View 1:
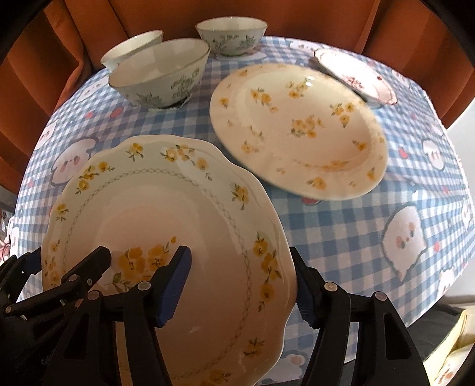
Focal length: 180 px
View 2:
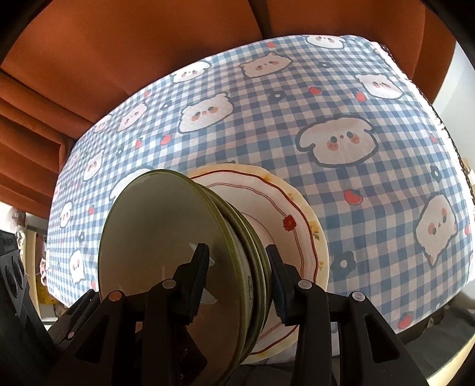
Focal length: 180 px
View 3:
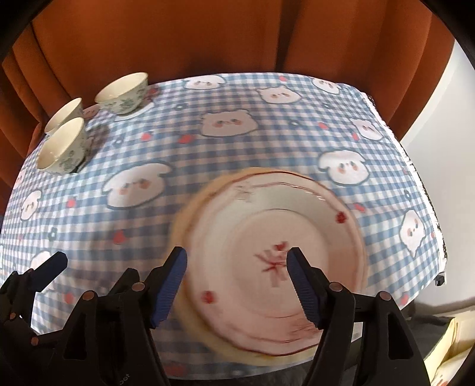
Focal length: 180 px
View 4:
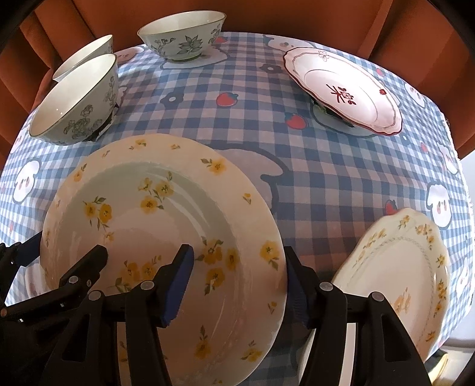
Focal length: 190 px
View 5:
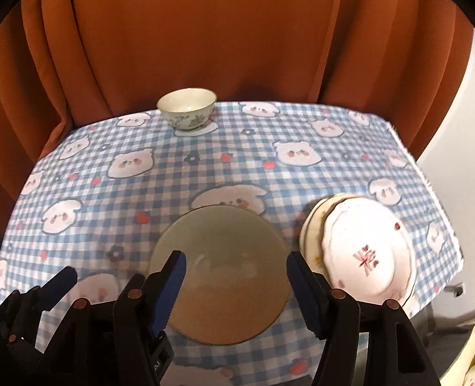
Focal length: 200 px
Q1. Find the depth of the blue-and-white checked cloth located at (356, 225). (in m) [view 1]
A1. 0.154

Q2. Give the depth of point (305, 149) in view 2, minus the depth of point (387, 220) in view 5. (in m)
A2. -0.033

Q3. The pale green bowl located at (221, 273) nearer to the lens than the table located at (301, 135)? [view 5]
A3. yes

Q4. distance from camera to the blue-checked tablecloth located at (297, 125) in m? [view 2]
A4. 0.223

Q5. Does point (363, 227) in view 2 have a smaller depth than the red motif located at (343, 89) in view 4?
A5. yes

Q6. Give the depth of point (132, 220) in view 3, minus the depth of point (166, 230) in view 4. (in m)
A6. 0.085

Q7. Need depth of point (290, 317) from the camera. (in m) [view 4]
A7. 0.113

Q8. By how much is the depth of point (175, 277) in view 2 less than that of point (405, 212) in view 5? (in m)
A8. 0.233

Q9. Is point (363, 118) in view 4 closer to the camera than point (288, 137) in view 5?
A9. yes

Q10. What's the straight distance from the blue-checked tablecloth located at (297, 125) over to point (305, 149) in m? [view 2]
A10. 0.042

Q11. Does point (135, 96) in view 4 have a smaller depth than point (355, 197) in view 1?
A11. no

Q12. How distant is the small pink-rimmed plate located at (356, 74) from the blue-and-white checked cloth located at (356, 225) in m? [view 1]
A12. 0.329

